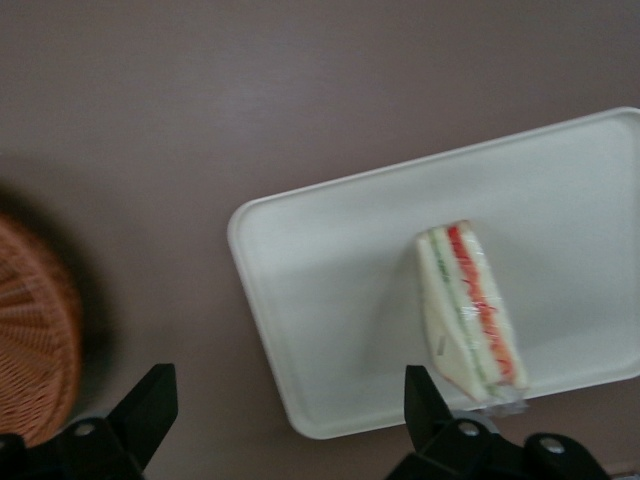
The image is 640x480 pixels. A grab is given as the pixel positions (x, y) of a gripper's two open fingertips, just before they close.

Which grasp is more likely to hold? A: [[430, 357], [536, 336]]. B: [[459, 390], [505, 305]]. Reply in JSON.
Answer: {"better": "A", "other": "slips"}

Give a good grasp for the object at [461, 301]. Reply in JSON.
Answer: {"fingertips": [[432, 388], [537, 353]]}

